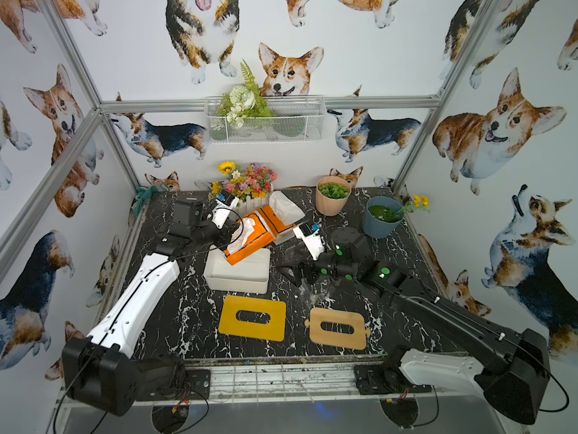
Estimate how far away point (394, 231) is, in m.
1.09
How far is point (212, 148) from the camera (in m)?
1.12
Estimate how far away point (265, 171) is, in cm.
106.8
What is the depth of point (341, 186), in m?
1.06
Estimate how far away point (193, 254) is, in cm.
59.4
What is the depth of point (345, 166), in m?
1.19
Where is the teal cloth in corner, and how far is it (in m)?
(142, 193), 1.208 m
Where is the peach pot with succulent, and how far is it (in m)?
(332, 193), 1.039 m
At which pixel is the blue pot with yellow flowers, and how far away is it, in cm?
(381, 216), 104.9 cm
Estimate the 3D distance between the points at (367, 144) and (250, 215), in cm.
63.6
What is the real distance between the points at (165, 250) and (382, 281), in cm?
43.9
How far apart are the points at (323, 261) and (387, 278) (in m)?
0.14
